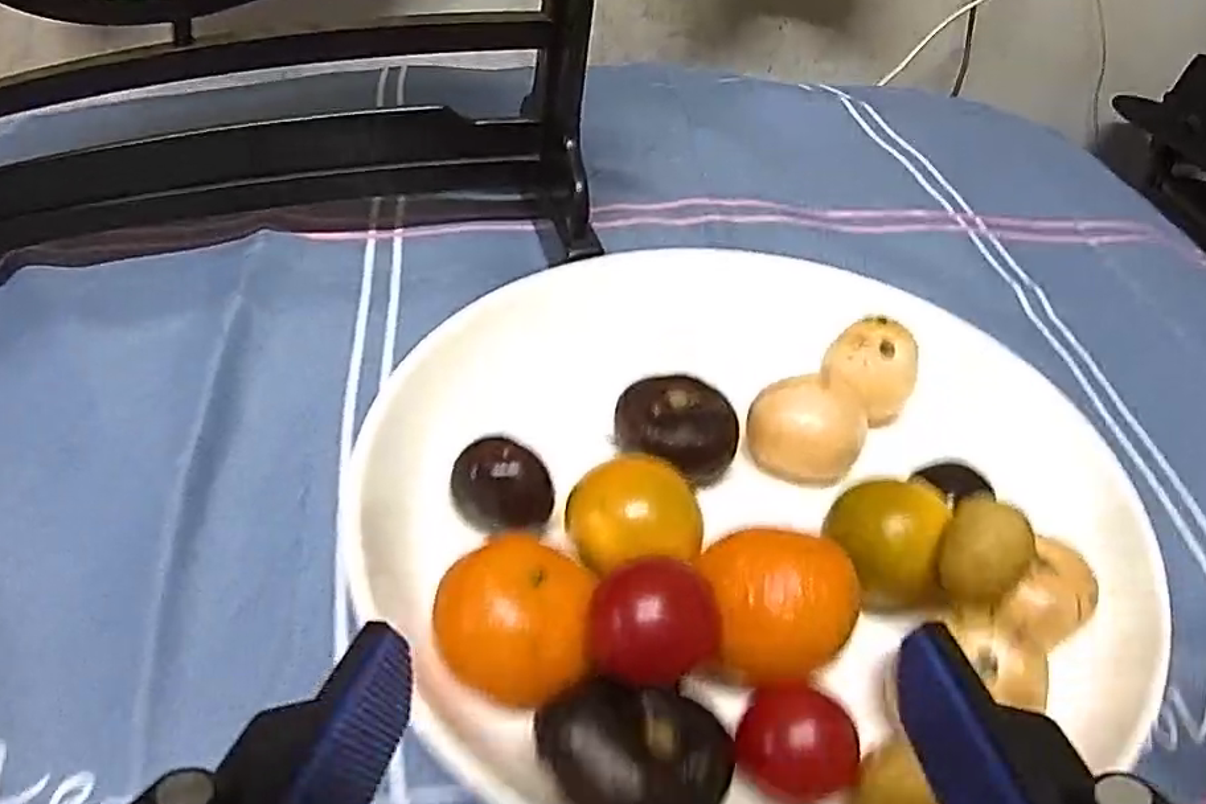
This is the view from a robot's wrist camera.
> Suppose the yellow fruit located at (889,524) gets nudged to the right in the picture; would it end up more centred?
no
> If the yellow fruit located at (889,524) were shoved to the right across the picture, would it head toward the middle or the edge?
the edge
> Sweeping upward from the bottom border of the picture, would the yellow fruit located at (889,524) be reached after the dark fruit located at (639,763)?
yes
